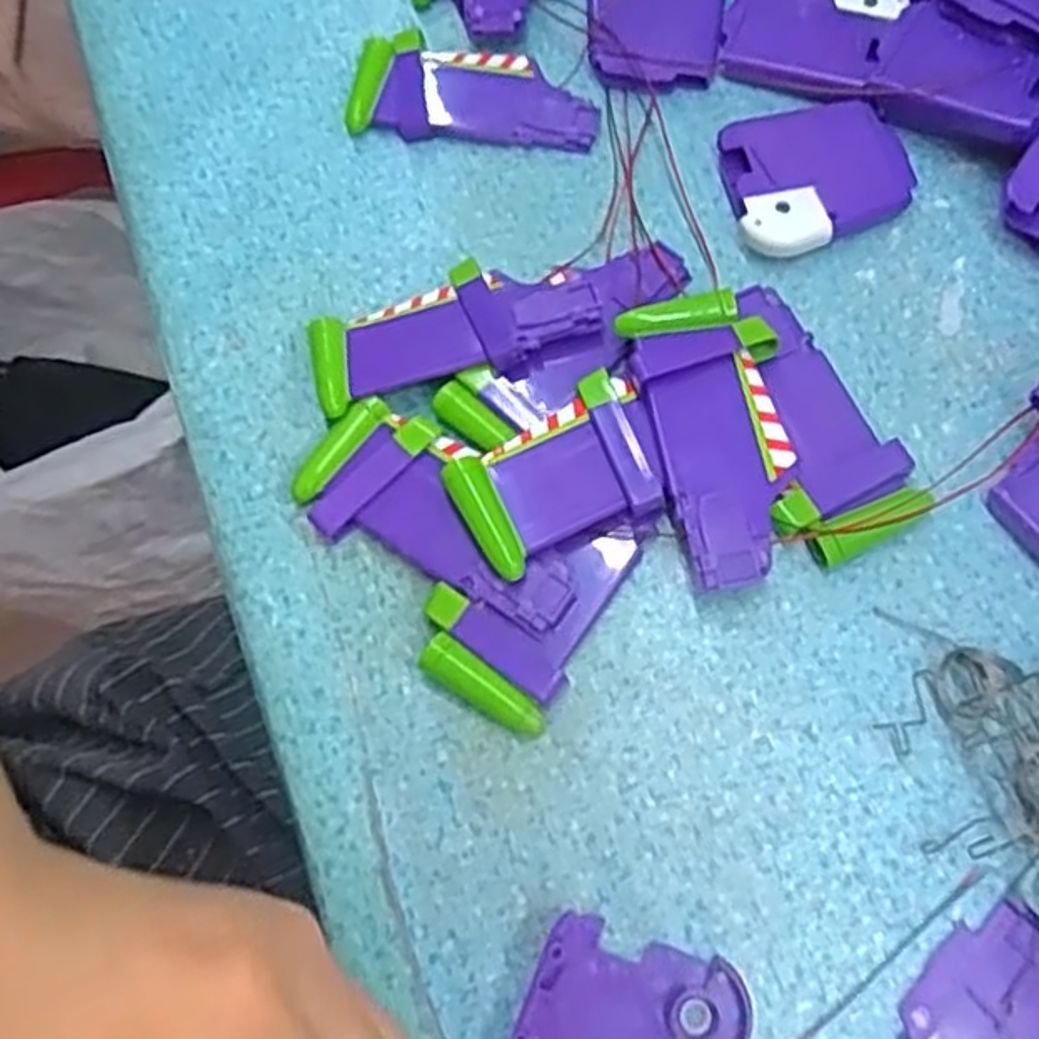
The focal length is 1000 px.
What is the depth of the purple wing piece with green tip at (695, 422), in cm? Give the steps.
Edges: (674, 297), (760, 582)
Real span ≈ 8.9 cm
Span in the image = √((760 − 674)² + (582 − 297)²) = 298 px
Depth = focal length × real span / span in the image = 1000 × 8.9 / 298 = 29.9 cm
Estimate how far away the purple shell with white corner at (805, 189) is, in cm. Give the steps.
Edges: (729, 201), (902, 144)
Real span ≈ 6.2 cm
Span in the image = √((902 − 729)² + (201 − 144)²) = 182 px
Depth = focal length × real span / span in the image = 1000 × 6.2 / 182 = 34.1 cm
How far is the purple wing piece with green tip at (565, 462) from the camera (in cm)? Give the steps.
Edges: (449, 498), (634, 394)
Real span ≈ 6.1 cm
Span in the image = √((634 − 449)² + (498 − 394)²) = 212 px
Depth = focal length × real span / span in the image = 1000 × 6.1 / 212 = 28.8 cm
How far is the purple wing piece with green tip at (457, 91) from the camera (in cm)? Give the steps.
Edges: (351, 83), (598, 112)
Real span ≈ 9.0 cm
Span in the image = √((598 − 351)² + (112 − 83)²) = 249 px
Depth = focal length × real span / span in the image = 1000 × 9.0 / 249 = 36.1 cm
